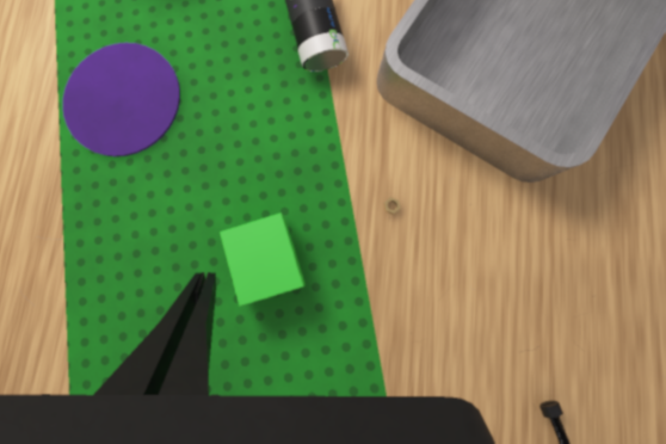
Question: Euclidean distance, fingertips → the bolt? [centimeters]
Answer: ~23.8 cm.

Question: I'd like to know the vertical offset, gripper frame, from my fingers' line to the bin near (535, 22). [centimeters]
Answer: Up by 9.5 cm.

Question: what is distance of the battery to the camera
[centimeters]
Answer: ~32.5 cm.

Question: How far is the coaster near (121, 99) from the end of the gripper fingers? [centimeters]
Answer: ~21.0 cm.

